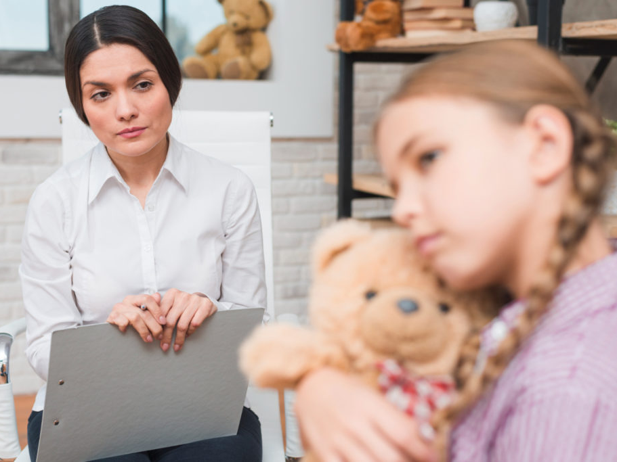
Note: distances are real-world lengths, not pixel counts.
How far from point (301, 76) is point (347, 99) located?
474 mm

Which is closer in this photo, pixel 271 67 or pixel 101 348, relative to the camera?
pixel 101 348

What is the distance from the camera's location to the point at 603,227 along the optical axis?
536 mm

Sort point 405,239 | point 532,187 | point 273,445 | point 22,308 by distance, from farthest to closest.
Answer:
point 22,308 → point 273,445 → point 405,239 → point 532,187

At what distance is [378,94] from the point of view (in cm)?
275

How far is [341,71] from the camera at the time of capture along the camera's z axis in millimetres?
2201

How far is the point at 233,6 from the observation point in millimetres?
2594

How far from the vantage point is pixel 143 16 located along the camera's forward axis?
1211 millimetres

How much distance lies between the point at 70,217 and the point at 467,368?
92 centimetres

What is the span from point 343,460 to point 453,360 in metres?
0.12

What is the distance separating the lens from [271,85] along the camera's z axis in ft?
8.38

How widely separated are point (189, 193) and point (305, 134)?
137 cm

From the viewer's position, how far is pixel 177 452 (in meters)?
1.06

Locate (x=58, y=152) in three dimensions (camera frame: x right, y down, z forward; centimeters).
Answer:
(-93, -29, 240)

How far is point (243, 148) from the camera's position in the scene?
1681 millimetres

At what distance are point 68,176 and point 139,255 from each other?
0.69ft

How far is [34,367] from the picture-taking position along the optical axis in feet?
3.82

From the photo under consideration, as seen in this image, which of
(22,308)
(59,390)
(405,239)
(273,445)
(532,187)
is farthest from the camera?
(22,308)

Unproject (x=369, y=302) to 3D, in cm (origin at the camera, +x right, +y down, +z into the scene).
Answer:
(5, 6, 56)

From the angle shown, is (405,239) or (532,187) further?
(405,239)

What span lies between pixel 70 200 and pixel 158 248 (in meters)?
0.19

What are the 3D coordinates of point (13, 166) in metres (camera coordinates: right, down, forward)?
(-1.09, -0.24, 2.37)

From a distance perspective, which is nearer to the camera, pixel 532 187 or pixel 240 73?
pixel 532 187
